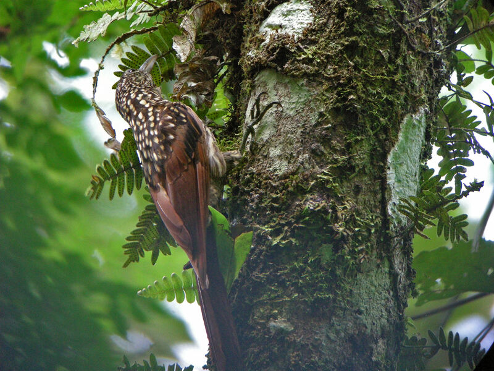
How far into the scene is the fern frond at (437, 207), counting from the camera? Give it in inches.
12.3 inches.
